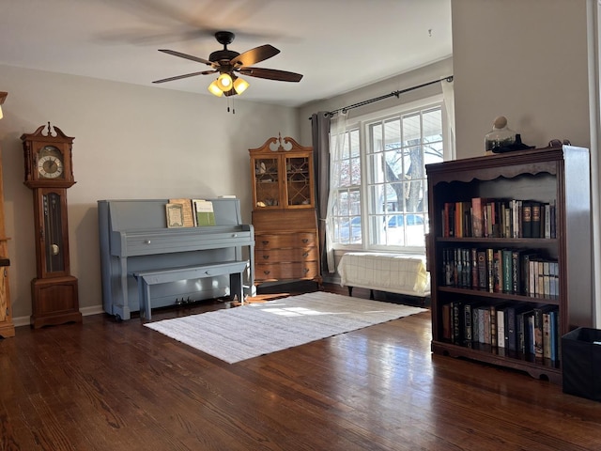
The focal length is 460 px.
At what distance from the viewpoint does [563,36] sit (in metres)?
2.80

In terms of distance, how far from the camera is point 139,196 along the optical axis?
17.9 ft

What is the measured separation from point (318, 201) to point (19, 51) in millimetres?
3838

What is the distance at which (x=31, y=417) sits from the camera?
94.9 inches

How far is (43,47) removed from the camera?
4184 millimetres

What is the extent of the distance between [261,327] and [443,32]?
3117mm

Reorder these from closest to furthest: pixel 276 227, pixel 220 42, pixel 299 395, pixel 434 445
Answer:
pixel 434 445, pixel 299 395, pixel 220 42, pixel 276 227

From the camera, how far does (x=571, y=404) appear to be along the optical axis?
2334mm

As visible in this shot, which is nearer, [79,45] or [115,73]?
[79,45]

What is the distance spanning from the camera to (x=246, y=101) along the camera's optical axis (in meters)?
6.44

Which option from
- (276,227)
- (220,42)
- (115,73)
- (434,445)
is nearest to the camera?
(434,445)

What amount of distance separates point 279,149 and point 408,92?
5.98 ft

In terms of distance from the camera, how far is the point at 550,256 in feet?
9.48

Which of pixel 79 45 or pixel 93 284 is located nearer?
pixel 79 45

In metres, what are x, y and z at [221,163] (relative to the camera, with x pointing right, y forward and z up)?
(-1.07, 6.19, 0.84)

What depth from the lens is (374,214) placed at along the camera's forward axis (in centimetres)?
596

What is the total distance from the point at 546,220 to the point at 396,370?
127 centimetres

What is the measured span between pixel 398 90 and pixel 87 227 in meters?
3.90

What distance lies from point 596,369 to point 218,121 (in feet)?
16.6

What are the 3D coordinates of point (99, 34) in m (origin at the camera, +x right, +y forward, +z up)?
(-1.72, 3.93, 1.63)

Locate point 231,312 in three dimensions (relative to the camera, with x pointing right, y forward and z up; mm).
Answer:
(-715, 4773, -900)

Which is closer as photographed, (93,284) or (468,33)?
(468,33)

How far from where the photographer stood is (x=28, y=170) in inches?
177
